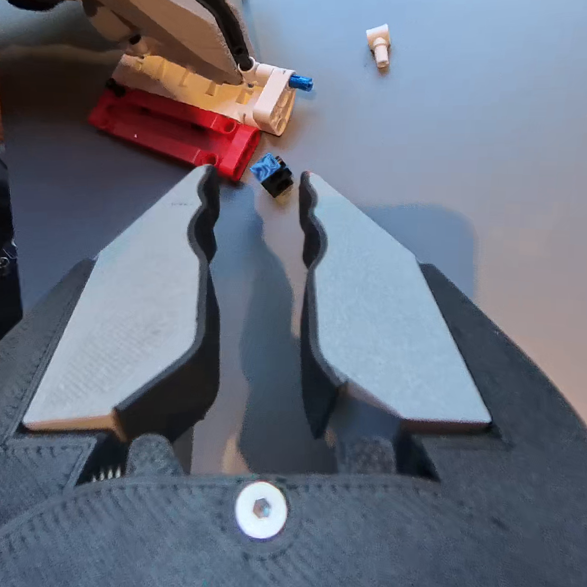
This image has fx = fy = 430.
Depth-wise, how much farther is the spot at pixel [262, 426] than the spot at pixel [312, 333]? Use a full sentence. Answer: How much farther the spot at pixel [262, 426] is than the spot at pixel [312, 333] from the camera: 72 mm.
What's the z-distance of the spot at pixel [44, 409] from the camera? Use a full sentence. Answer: The scene depth at the spot at pixel [44, 409] is 66 mm.
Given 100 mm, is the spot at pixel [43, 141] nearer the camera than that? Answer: No.
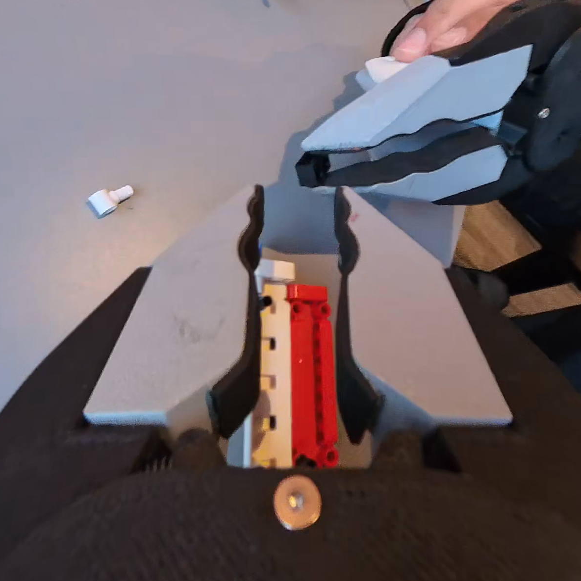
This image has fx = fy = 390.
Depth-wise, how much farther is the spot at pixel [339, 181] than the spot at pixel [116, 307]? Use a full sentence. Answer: How much farther the spot at pixel [339, 181] is than the spot at pixel [116, 307] from the camera: 74 mm.
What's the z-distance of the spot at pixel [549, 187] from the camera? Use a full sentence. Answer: The scene depth at the spot at pixel [549, 187] is 311 mm.
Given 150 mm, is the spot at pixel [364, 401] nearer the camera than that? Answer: Yes.
